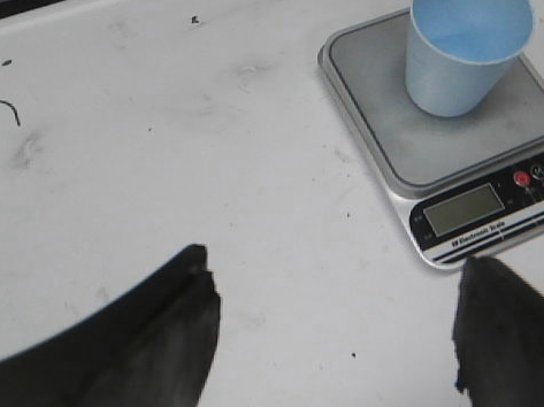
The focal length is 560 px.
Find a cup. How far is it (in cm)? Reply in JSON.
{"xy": [472, 20], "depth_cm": 37.8}
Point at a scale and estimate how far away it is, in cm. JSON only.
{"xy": [484, 179], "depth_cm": 40.1}
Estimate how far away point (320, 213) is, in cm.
40.4
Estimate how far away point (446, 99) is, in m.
0.374
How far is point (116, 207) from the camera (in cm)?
39.6
